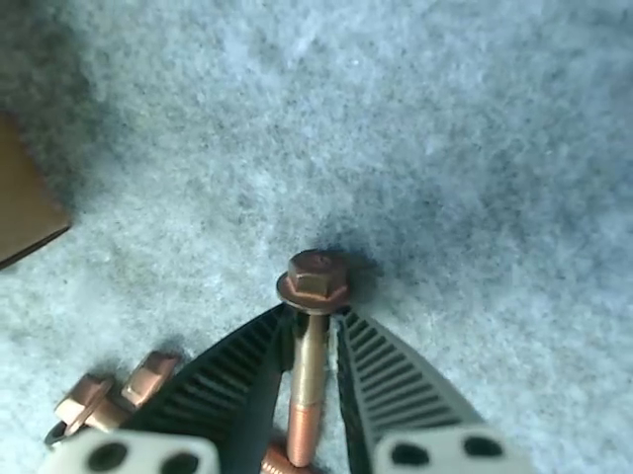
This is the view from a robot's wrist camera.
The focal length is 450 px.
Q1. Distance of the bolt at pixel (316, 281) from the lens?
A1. roughly 4.3 inches

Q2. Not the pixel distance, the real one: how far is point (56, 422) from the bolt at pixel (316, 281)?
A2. roughly 4.9 inches

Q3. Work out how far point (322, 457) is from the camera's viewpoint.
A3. roughly 6.0 inches

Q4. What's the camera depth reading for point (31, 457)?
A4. roughly 6.8 inches

